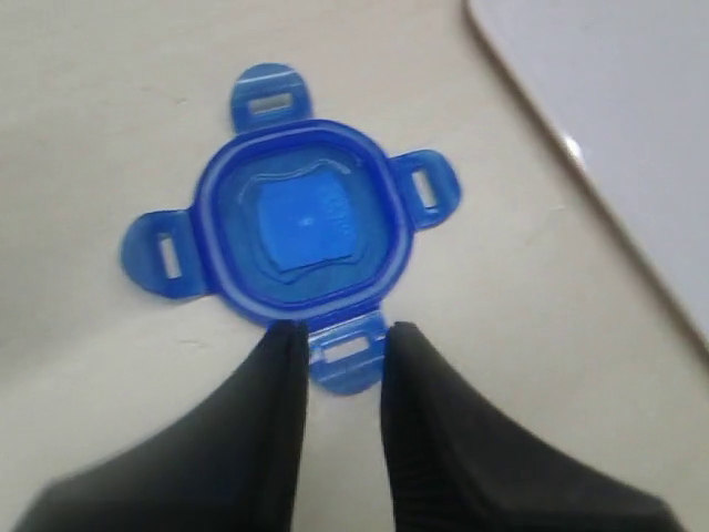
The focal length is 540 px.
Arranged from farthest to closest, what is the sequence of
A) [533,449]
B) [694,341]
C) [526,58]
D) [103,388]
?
[526,58] → [694,341] → [103,388] → [533,449]

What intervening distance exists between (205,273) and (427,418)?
4.55 inches

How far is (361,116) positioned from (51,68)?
0.123 m

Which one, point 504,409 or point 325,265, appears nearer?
point 504,409

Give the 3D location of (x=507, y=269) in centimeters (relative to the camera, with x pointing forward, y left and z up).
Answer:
(22.0, -6.3, -1.1)

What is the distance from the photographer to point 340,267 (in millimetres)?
206

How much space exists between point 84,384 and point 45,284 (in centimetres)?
3.7

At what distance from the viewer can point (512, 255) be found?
0.728ft

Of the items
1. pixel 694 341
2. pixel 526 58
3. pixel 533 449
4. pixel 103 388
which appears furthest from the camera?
pixel 526 58

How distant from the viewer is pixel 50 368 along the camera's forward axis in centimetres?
17.8

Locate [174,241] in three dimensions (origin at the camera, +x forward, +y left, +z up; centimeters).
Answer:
(19.7, 6.4, 0.0)

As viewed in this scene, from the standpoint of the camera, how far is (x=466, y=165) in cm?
23.3

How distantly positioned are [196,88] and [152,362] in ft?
0.360

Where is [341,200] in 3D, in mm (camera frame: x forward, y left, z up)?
(216, 4, 16)

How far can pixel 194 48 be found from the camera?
0.748 ft

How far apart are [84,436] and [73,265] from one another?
0.187 ft

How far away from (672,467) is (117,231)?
0.221 meters

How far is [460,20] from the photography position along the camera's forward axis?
25.9 centimetres

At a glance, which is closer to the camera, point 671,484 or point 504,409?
point 504,409

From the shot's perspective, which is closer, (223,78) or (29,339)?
(29,339)

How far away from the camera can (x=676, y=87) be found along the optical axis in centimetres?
26.7

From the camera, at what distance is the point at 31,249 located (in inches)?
7.47

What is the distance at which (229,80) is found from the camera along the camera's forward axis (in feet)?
0.741
